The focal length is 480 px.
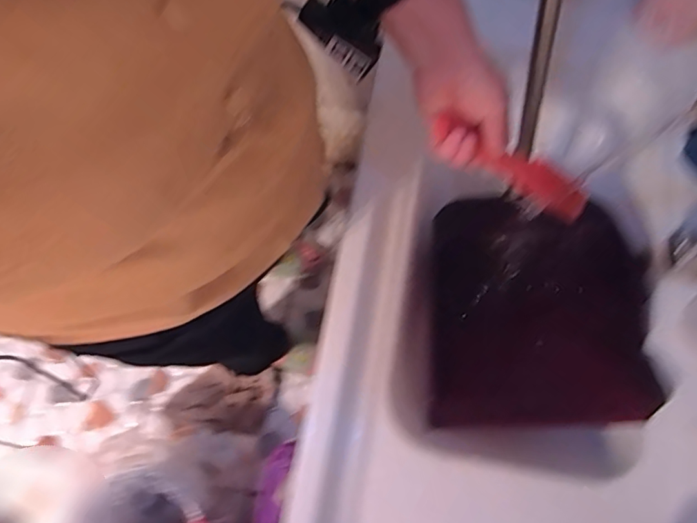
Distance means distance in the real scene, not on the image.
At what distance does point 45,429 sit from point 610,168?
134.8 cm

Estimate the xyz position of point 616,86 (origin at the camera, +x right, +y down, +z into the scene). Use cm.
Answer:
(34.0, -22.2, 60.7)

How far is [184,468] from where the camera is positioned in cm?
106.3

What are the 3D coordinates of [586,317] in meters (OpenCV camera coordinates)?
(0.264, 0.062, 0.531)

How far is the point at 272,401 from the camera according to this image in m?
1.211

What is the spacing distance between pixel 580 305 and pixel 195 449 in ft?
3.091

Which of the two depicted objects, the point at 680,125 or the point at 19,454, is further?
the point at 19,454

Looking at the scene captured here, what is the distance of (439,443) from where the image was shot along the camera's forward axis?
492mm

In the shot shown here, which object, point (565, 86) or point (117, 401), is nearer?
point (565, 86)

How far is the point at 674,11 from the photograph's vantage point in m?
0.551

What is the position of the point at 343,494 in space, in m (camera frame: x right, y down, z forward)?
(-0.005, 0.220, 0.454)

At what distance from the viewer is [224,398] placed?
116.3 centimetres

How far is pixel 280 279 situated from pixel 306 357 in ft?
0.760

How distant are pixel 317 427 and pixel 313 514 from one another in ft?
0.250

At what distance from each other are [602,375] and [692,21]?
1.353ft

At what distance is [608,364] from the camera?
0.511 meters

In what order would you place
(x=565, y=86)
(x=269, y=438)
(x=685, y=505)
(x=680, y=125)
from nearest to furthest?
(x=685, y=505), (x=680, y=125), (x=565, y=86), (x=269, y=438)

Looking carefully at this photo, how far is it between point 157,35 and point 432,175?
563 millimetres

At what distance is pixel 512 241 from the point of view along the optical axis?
55.7cm

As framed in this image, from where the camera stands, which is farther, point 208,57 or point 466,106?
point 466,106

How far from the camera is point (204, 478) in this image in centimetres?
107.5

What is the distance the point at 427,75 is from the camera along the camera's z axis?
1.318 ft

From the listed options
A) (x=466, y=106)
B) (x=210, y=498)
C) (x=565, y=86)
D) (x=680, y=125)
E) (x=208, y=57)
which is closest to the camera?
(x=208, y=57)
